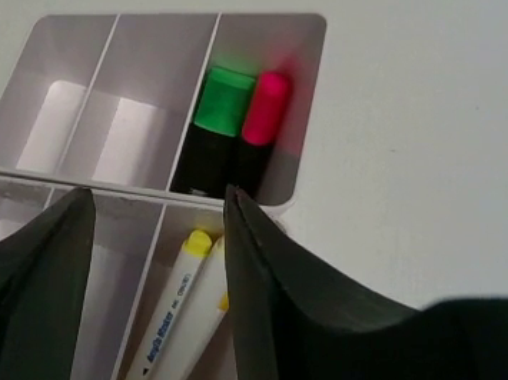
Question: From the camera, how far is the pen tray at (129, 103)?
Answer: 36.5 centimeters

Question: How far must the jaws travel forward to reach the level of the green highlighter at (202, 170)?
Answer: 9.5 centimeters

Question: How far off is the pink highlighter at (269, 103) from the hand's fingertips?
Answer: 14.1 centimeters

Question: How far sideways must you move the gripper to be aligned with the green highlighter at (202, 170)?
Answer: 1.6 centimeters to the right

